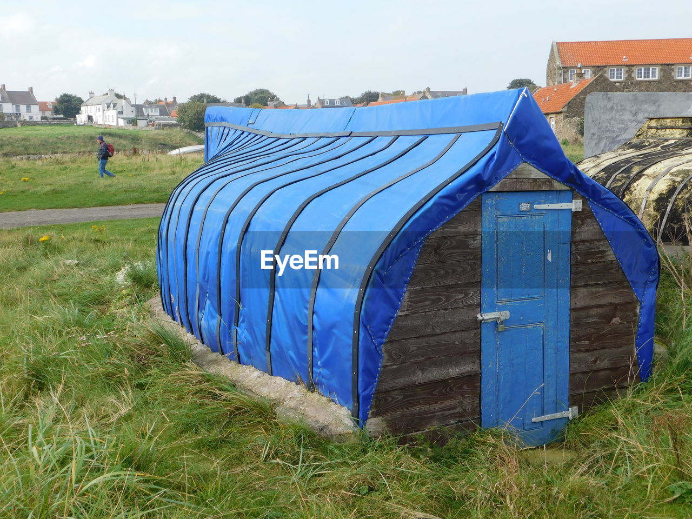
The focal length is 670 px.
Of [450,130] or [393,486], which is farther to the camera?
[450,130]

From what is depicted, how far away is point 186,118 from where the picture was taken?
6838 centimetres

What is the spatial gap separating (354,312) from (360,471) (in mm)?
1010

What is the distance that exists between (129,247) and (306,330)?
8581 mm

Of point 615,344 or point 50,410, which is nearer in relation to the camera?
point 50,410

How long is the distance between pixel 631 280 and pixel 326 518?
327 centimetres

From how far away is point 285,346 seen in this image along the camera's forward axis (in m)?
5.42

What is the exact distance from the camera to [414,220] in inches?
179

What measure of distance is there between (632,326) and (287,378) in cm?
288

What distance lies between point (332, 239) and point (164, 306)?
15.3ft

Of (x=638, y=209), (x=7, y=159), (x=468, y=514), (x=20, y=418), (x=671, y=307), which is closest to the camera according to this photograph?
(x=468, y=514)

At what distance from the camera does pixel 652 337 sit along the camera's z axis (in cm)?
569

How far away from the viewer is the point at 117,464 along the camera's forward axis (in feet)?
12.8

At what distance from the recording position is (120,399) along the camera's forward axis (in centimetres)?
543

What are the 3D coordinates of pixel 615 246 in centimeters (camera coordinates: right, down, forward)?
(215, -10, 538)

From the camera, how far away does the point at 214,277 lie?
6727 mm

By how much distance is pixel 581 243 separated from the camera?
208 inches

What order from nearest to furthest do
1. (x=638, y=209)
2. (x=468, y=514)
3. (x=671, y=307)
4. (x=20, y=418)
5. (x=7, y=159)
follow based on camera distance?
1. (x=468, y=514)
2. (x=20, y=418)
3. (x=671, y=307)
4. (x=638, y=209)
5. (x=7, y=159)

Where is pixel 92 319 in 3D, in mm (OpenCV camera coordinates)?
(-2923, 696, 7770)

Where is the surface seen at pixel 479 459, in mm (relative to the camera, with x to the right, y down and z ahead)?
(922, 1380, 4637)

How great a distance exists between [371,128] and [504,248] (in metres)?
2.65

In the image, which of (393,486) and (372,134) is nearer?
(393,486)

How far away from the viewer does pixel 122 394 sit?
531cm
